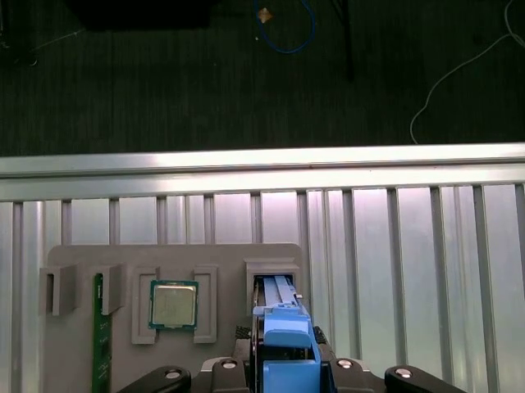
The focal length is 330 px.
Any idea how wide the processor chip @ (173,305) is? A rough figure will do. 0.04 metres
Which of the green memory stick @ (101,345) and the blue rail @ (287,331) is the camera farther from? the green memory stick
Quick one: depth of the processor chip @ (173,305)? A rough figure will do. 0.25 metres
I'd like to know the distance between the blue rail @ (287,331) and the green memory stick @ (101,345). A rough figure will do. 0.19 metres
